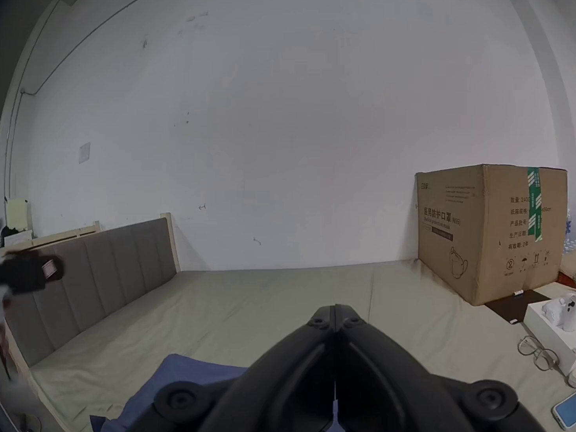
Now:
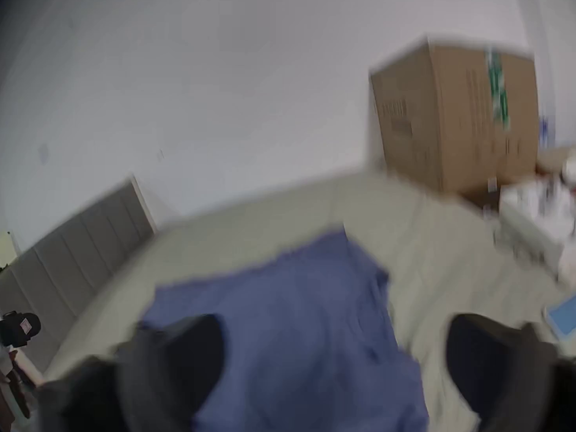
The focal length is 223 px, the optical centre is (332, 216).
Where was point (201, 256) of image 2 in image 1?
[234, 325]
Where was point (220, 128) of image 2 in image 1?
[269, 199]
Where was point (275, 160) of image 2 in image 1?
[315, 243]
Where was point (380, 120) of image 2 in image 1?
[420, 221]
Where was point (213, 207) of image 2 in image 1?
[244, 271]
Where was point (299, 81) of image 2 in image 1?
[351, 171]
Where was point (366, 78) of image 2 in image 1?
[412, 182]
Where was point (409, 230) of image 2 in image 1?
[444, 338]
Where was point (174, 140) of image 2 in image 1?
[221, 196]
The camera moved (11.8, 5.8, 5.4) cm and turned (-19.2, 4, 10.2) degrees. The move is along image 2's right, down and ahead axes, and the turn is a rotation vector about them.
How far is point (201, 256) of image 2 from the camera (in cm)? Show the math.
Match in image 1: (234, 325)
Lens distortion: too large to triangulate
Depth: about 67.6 cm
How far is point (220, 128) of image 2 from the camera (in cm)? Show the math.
Match in image 1: (269, 199)
Lens distortion: too large to triangulate
Depth: about 102.9 cm
